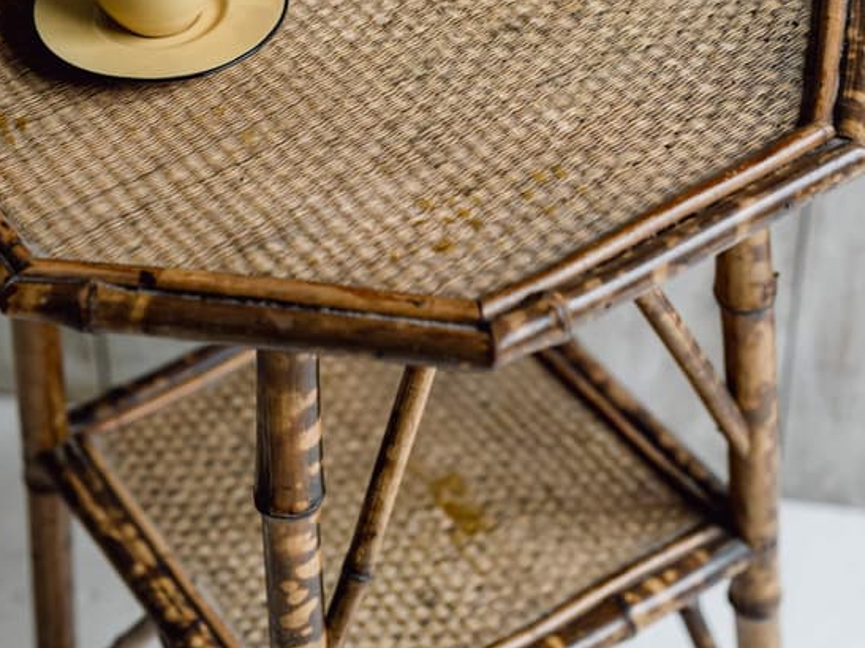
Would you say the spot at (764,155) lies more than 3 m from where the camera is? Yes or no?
no

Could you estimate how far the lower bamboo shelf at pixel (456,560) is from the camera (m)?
1.78

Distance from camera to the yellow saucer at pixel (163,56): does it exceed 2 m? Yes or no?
no

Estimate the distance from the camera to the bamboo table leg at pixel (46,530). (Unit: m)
1.94

